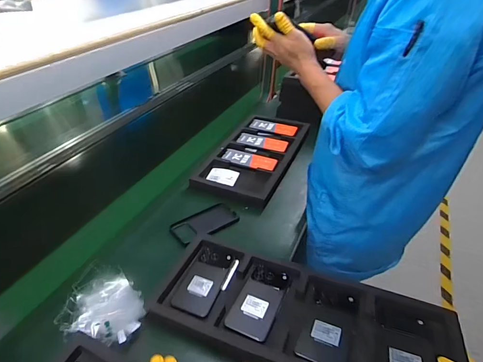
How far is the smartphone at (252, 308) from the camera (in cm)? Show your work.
Opposite edges: (274, 268), (243, 336)
Physical size parallel to the image plane ≈ 13.6 cm
Size in the image = √((274 - 243)² + (336 - 268)²) = 75 px
Focal length ≈ 320 px
Distance from the camera = focal length × physical size / size in the image = 320 × 13.6 / 75 = 58.0 cm
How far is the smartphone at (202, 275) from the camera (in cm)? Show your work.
Opposite edges: (226, 248), (186, 312)
Physical size parallel to the image plane ≈ 15.2 cm
Size in the image = √((226 - 186)² + (312 - 248)²) = 75 px
Distance from the camera = focal length × physical size / size in the image = 320 × 15.2 / 75 = 64.9 cm
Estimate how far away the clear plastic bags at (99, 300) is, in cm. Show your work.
Opposite edges: (119, 268), (83, 333)
Physical size parallel to the image plane ≈ 13.9 cm
Size in the image = √((119 - 83)² + (333 - 268)²) = 74 px
Distance from the camera = focal length × physical size / size in the image = 320 × 13.9 / 74 = 60.1 cm
